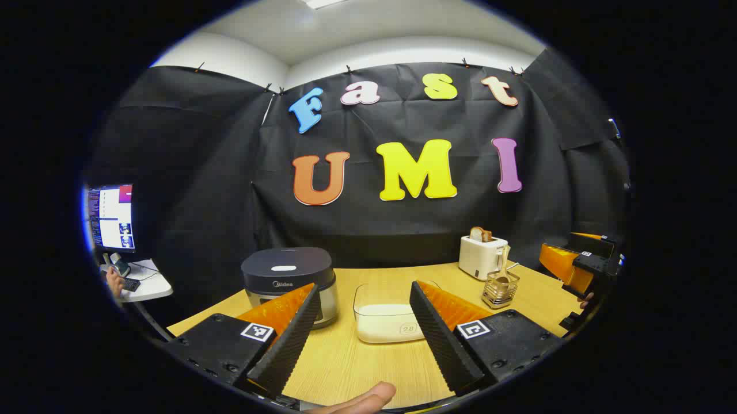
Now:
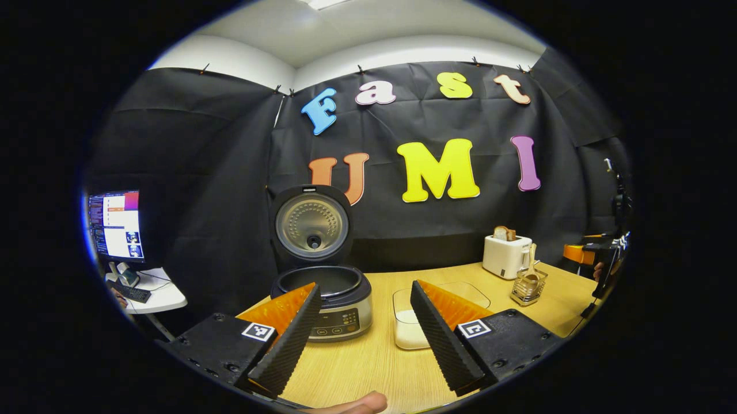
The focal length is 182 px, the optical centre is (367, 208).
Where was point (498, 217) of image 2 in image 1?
[475, 218]
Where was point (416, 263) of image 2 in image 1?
[391, 260]
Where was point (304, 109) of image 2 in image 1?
[291, 108]
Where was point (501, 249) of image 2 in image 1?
[476, 250]
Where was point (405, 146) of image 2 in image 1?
[384, 146]
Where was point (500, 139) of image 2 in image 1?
[481, 140]
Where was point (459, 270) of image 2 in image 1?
[434, 269]
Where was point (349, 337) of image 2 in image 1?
[313, 326]
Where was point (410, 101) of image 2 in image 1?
[394, 102]
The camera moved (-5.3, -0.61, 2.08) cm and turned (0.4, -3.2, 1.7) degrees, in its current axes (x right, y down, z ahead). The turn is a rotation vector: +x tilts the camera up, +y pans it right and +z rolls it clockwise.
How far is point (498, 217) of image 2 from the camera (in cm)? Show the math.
Same point in image 1: (475, 218)
Lens distortion: too large to triangulate
Estimated depth ≈ 59.7 cm
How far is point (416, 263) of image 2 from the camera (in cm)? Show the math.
Same point in image 1: (391, 260)
Lens distortion: too large to triangulate
Estimated depth ≈ 72.6 cm
